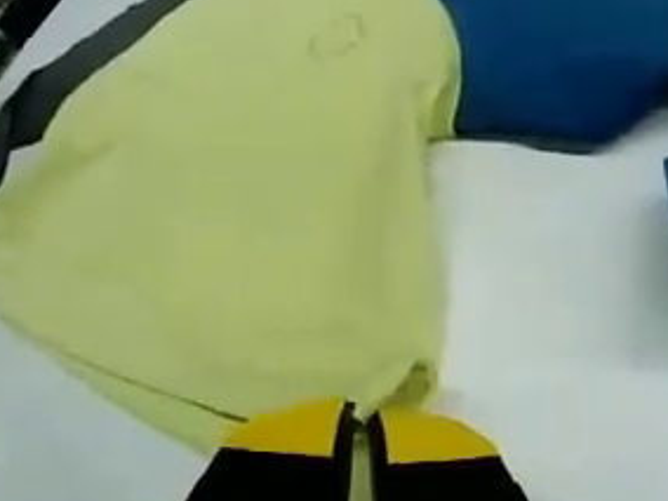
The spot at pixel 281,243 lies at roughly 19.5 cm from the camera.
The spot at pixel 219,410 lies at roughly 17.3 cm from the camera.
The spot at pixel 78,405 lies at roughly 21.0 cm from the camera.
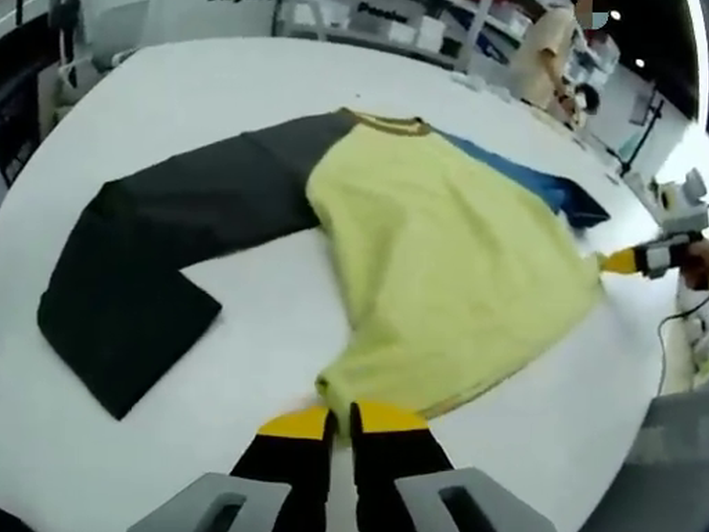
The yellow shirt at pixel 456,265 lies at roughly 21.5 cm from the camera.
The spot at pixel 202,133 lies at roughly 25.6 cm from the camera.
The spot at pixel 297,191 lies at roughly 22.5 cm from the camera.
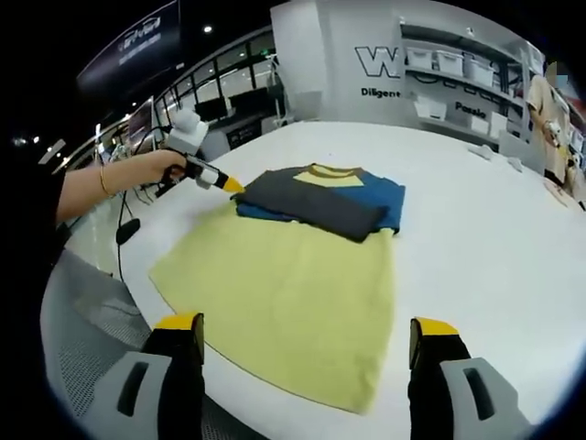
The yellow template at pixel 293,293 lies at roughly 21.5 cm from the camera.
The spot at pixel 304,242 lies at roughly 27.7 cm from the camera.
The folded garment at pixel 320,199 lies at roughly 34.9 cm from the camera.
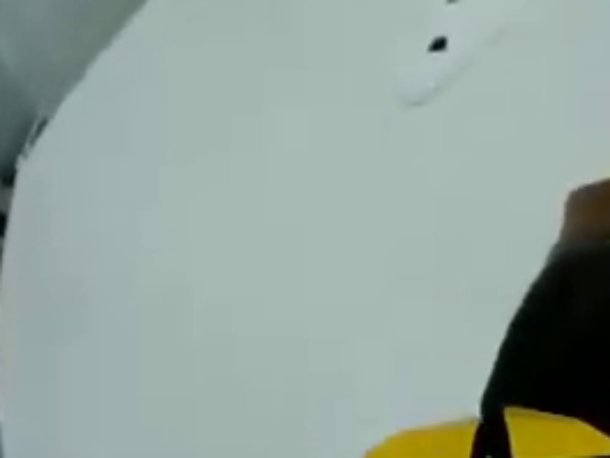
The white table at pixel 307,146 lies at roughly 24.2 cm from the camera.
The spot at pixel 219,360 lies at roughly 21.7 cm from the camera.
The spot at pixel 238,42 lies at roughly 35.9 cm from the camera.
